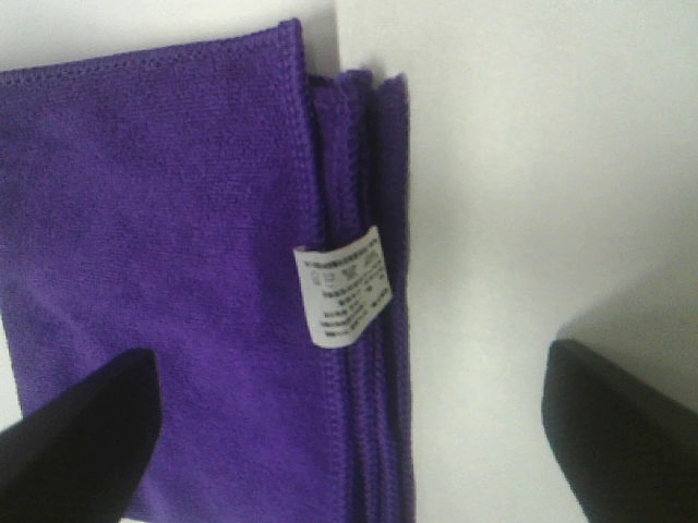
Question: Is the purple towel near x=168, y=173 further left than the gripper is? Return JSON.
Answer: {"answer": true}

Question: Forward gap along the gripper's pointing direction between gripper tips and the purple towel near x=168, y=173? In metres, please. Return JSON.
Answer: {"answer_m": 0.040}

